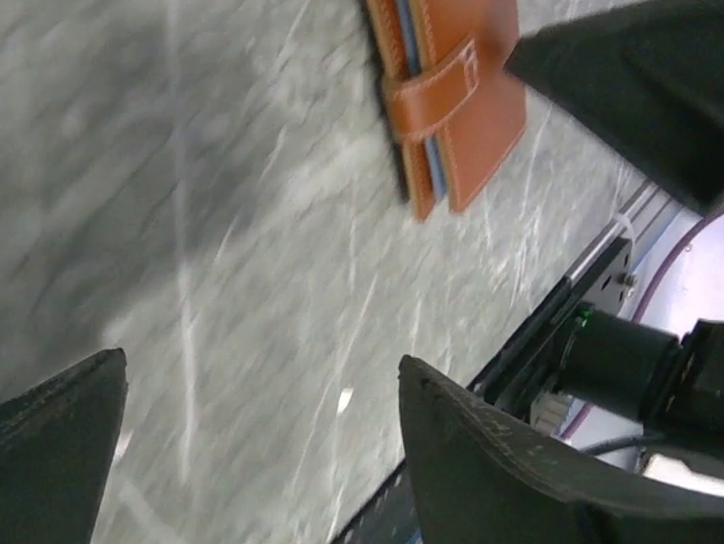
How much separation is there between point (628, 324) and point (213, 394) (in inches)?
12.11

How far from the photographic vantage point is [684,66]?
186 millimetres

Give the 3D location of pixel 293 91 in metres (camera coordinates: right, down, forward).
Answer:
(-0.022, -0.056, 0.181)

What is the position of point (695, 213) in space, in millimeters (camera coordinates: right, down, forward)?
(101, -18, 193)

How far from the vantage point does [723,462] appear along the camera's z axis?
13.19 inches

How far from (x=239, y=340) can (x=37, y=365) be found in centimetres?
6.8

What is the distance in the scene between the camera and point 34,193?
127 millimetres

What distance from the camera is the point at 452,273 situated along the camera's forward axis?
0.29m

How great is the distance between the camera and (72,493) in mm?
105

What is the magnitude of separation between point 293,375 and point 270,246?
0.06 meters

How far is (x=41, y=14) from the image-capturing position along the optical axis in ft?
0.39

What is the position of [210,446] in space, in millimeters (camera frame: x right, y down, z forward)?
(-53, 61, 195)

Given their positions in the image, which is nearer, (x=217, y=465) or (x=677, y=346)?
(x=217, y=465)

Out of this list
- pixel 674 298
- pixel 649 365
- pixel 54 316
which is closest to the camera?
pixel 54 316

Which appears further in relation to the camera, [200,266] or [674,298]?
[674,298]

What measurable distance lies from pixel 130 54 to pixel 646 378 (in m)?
0.35

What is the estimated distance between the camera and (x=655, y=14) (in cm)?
18.5

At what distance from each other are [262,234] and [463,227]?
12.8 centimetres

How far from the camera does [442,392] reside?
0.380 feet

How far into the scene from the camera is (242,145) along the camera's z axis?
17.1 cm

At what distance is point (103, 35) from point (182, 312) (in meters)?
0.08

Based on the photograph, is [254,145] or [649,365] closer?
[254,145]

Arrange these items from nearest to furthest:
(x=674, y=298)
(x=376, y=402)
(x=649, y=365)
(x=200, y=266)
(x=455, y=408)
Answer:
(x=455, y=408)
(x=200, y=266)
(x=376, y=402)
(x=649, y=365)
(x=674, y=298)
